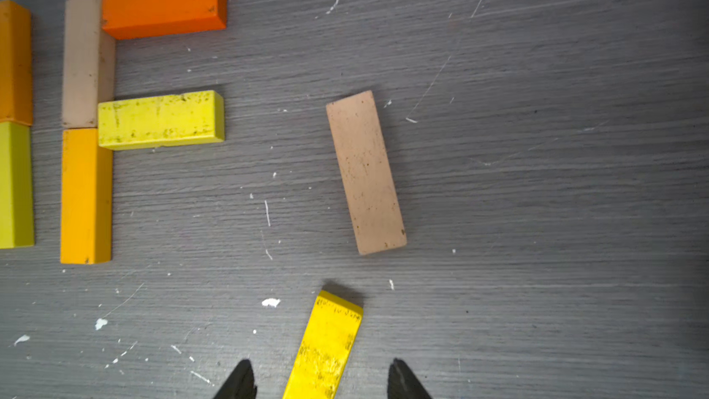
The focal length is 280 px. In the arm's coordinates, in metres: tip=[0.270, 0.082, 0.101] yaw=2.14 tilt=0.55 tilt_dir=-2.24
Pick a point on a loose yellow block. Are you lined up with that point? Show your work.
Loose yellow block: pixel (333, 329)
Spot straight below the gripper: (355, 307)
Offset right in the picture ≈ -0.013 m
Offset up in the picture ≈ -0.012 m
Picture right, in the arm's axes = (cos(yaw), sin(yaw)) = (cos(2.14), sin(2.14)) = (-0.539, 0.842)
Picture up, in the arm's axes = (-sin(yaw), cos(yaw)) = (-0.842, -0.539)
Move = offset right * picture right + offset up * picture up = -0.013 * (-0.539, 0.842) + (-0.012) * (-0.842, -0.539) = (0.017, -0.004) m
Target = tip + move = (0.270, 0.082) + (0.017, -0.004) = (0.287, 0.078) m
Distance to move = sqrt(0.017^2 + (-0.004)^2) = 0.017 m
Lined up (within 0.02 m)? 0.017 < 0.02, so yes
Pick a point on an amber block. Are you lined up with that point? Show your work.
Amber block: pixel (85, 197)
Spot straight below the gripper: (355, 307)
Offset right in the picture ≈ -0.196 m
Offset up in the picture ≈ 0.064 m
Picture right, in the arm's axes = (cos(yaw), sin(yaw)) = (cos(2.14), sin(2.14)) = (-0.539, 0.842)
Picture up, in the arm's axes = (-sin(yaw), cos(yaw)) = (-0.842, -0.539)
Move = offset right * picture right + offset up * picture up = -0.196 * (-0.539, 0.842) + 0.064 * (-0.842, -0.539) = (0.052, -0.200) m
Target = tip + move = (0.270, 0.082) + (0.052, -0.200) = (0.322, -0.118) m
Distance to move = sqrt(0.052^2 + (-0.200)^2) = 0.207 m
Lined up (within 0.02 m)? 0.207 >= 0.02, so no
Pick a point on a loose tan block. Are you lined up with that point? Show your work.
Loose tan block: pixel (365, 173)
Spot straight below the gripper: (355, 307)
Offset right in the picture ≈ 0.006 m
Offset up in the picture ≈ 0.077 m
Picture right, in the arm's axes = (cos(yaw), sin(yaw)) = (cos(2.14), sin(2.14)) = (-0.539, 0.842)
Picture up, in the arm's axes = (-sin(yaw), cos(yaw)) = (-0.842, -0.539)
Move = offset right * picture right + offset up * picture up = 0.006 * (-0.539, 0.842) + 0.077 * (-0.842, -0.539) = (-0.068, -0.036) m
Target = tip + move = (0.270, 0.082) + (-0.068, -0.036) = (0.202, 0.046) m
Distance to move = sqrt((-0.068)^2 + (-0.036)^2) = 0.077 m
Lined up (within 0.02 m)? 0.077 >= 0.02, so no
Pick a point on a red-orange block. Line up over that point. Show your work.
Red-orange block: pixel (164, 4)
Spot straight below the gripper: (355, 307)
Offset right in the picture ≈ -0.134 m
Offset up in the picture ≈ 0.190 m
Picture right, in the arm's axes = (cos(yaw), sin(yaw)) = (cos(2.14), sin(2.14)) = (-0.539, 0.842)
Picture up, in the arm's axes = (-sin(yaw), cos(yaw)) = (-0.842, -0.539)
Move = offset right * picture right + offset up * picture up = -0.134 * (-0.539, 0.842) + 0.190 * (-0.842, -0.539) = (-0.088, -0.215) m
Target = tip + move = (0.270, 0.082) + (-0.088, -0.215) = (0.182, -0.133) m
Distance to move = sqrt((-0.088)^2 + (-0.215)^2) = 0.232 m
Lined up before moving (within 0.02 m)? 0.232 >= 0.02, so no
